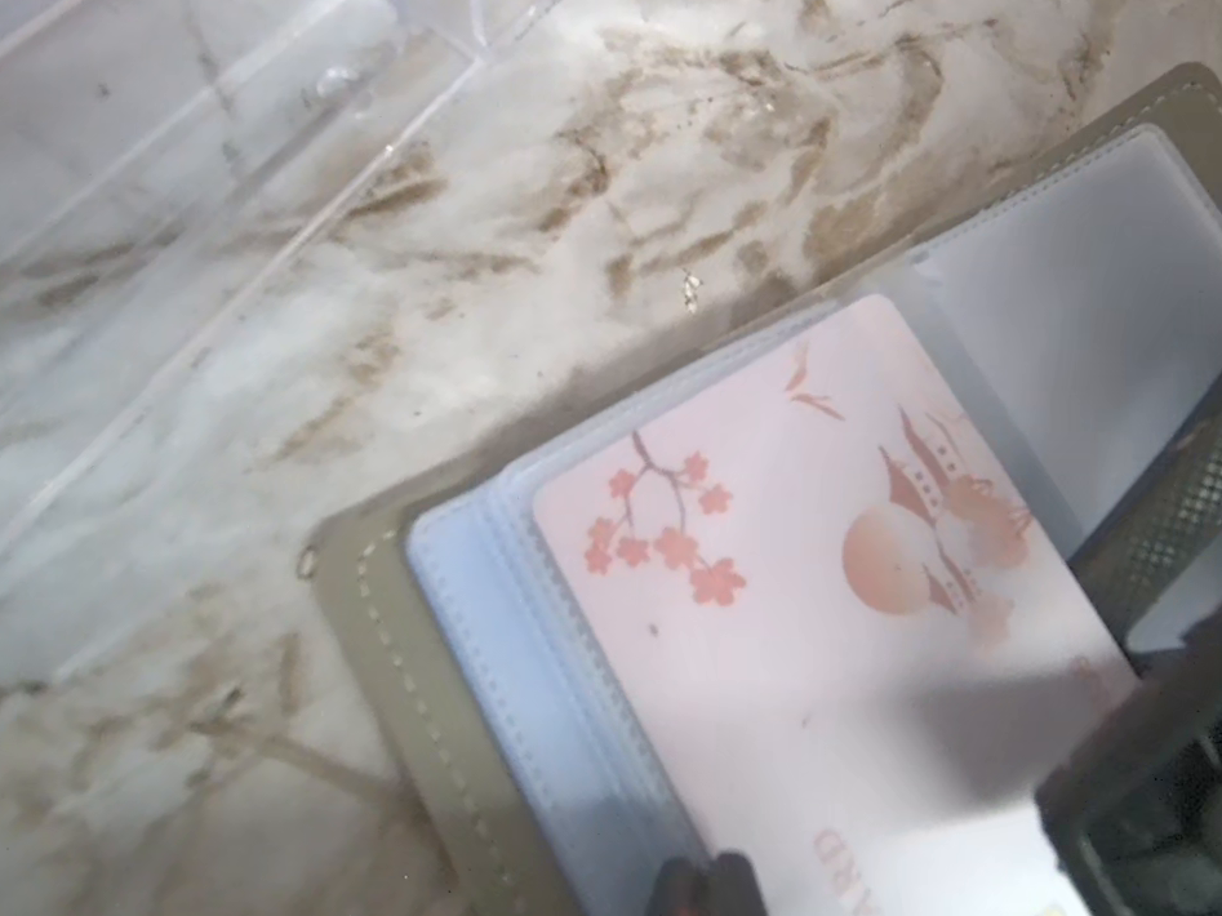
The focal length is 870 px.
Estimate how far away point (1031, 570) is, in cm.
10.7
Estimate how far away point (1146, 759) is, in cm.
7.6
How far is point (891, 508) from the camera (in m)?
0.108
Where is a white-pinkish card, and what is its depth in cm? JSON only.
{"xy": [852, 635], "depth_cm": 10.3}
